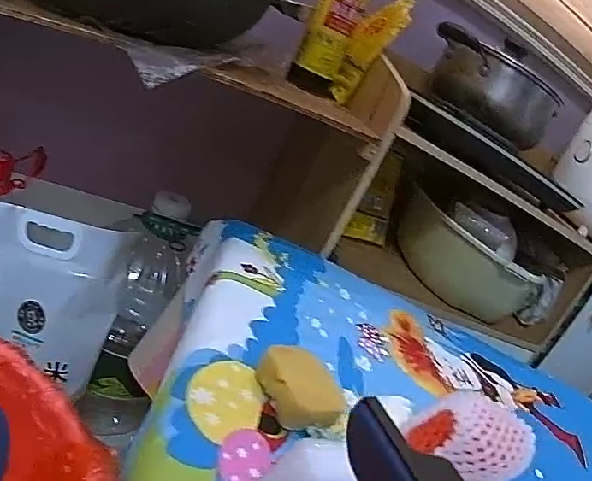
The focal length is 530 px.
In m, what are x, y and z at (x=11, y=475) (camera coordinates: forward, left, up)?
(0.310, 0.197, -0.170)

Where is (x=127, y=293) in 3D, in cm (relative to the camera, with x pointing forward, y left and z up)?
(74.5, 24.5, -7.8)

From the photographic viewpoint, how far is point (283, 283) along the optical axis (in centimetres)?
55.8

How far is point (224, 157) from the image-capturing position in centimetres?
91.6

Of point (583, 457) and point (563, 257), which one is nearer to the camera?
point (583, 457)

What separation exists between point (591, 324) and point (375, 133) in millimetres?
574

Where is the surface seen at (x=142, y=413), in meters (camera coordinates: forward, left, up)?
(0.836, 0.254, -0.296)

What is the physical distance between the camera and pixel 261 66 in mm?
660

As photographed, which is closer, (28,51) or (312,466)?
(312,466)

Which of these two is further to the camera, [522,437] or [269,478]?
[522,437]

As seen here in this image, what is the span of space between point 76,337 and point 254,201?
420mm

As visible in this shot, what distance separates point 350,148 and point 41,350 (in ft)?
1.67

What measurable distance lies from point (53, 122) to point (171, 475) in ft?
2.33

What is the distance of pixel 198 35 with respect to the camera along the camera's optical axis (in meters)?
0.54

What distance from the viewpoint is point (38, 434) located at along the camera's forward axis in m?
0.29

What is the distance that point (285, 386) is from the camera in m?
0.36

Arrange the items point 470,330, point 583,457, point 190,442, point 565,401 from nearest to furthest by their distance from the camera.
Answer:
1. point 190,442
2. point 583,457
3. point 565,401
4. point 470,330

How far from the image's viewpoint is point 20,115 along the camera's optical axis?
0.78 meters

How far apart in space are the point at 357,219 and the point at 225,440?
1.764ft

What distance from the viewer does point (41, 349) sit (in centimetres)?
66.4

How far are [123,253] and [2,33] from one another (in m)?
0.42

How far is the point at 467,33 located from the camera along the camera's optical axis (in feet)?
2.24

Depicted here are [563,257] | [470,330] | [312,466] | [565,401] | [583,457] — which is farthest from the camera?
[563,257]
